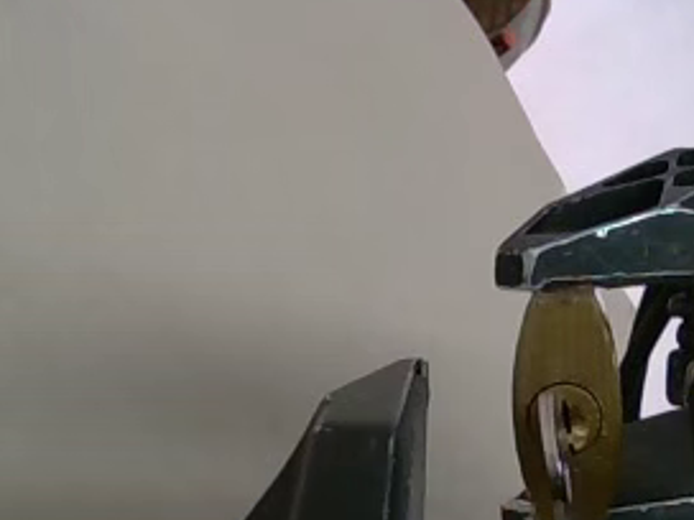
From the key at pixel (572,439), how far is the spot at pixel (105,26)?
(a) 277 millimeters
(b) 73 millimeters
(c) 142 millimeters
a
Identify the one closer to the camera: the spot at pixel (542,414) or the spot at pixel (105,26).
(a) the spot at pixel (542,414)
(b) the spot at pixel (105,26)
a
camera to the spot at pixel (460,59) longer than camera to the key at pixel (572,439)?
(a) No
(b) Yes
b
From where the camera stands, is the spot at pixel (90,19) or the spot at pixel (560,248) closer?
(a) the spot at pixel (560,248)
(b) the spot at pixel (90,19)
a
Work out how far the spot at pixel (75,110) is from the camera's viewpoint.
(a) 1051 millimeters
(b) 466 millimeters
(c) 310 millimeters
(d) 700 millimeters
c
Estimate the distance between the camera and the spot at pixel (230,360).
(a) 312 millimeters
(b) 505 millimeters
a
